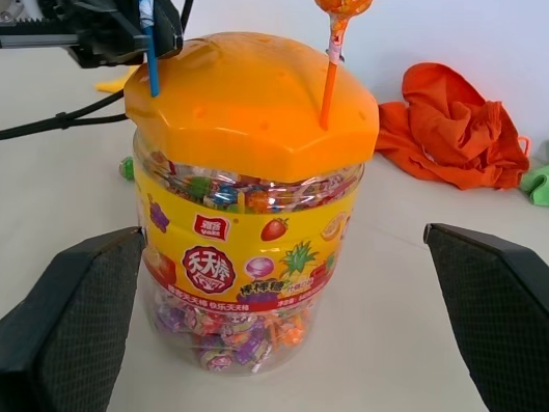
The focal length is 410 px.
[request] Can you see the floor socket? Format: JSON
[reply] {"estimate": false}
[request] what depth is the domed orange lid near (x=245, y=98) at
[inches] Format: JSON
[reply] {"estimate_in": 7.4}
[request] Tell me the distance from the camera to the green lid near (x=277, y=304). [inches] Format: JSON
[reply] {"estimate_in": null}
